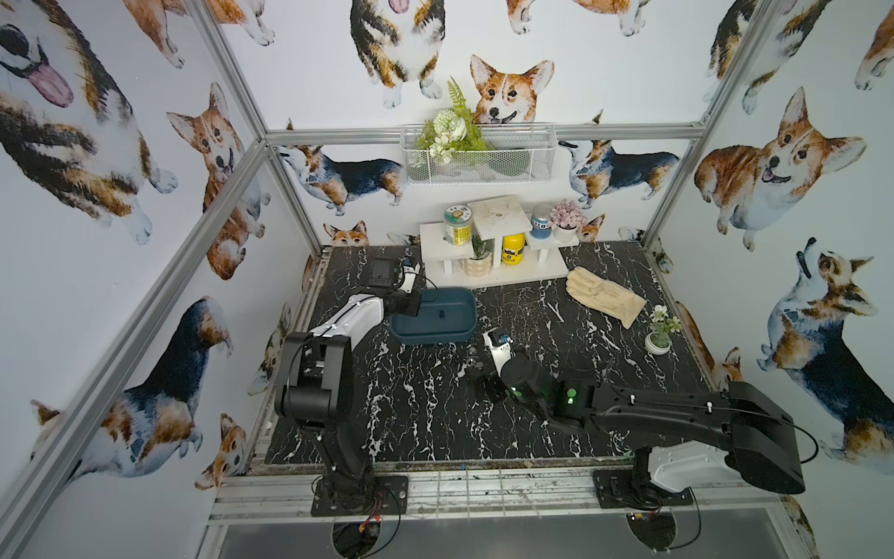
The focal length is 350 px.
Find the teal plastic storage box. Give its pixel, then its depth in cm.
(450, 316), 105.4 cm
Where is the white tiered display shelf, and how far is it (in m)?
(503, 246), 1.098 m
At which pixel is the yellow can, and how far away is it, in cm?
(514, 245), 109.5 cm
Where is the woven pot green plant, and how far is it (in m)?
(480, 265), 1.081 m
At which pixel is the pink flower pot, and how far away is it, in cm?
(565, 219), 94.6 cm
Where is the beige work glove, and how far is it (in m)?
(615, 301), 1.084 m
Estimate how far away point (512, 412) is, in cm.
87.1
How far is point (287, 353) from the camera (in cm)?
49.8
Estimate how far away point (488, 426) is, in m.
0.847
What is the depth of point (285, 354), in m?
0.498
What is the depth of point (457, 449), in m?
0.818
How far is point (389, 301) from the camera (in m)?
0.722
